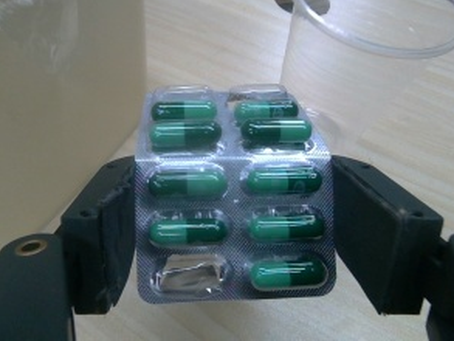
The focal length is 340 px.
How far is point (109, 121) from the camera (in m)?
0.176
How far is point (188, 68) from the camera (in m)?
0.240
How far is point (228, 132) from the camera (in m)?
0.090
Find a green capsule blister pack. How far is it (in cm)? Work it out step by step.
Pixel: (233, 182)
Opposite edges: (137, 195), (332, 189)
Apparent size = √((332 - 137)² + (195 - 189)²) = 195 px
Actual size ≈ 4.9 cm
Depth = focal length · actual size / apparent size = 340 · 4.9 / 195 = 8.5 cm
